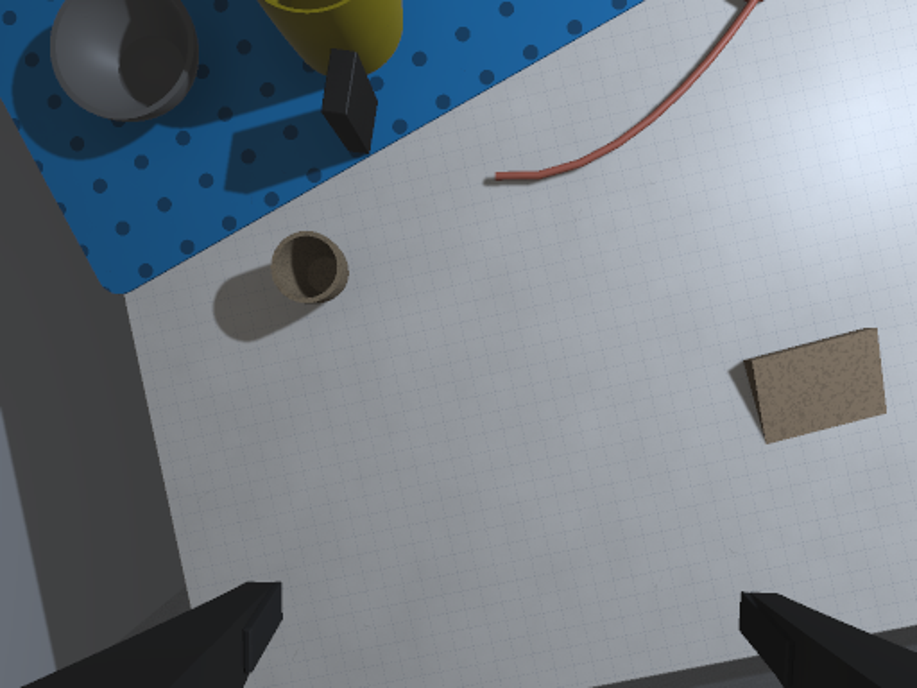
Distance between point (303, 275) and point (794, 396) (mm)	371
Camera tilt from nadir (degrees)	2
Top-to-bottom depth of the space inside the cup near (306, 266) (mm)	47
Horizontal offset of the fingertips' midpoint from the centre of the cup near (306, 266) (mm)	168
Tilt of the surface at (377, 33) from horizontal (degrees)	87
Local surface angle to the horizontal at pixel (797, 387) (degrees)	13
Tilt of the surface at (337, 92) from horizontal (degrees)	0
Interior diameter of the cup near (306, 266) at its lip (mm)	42
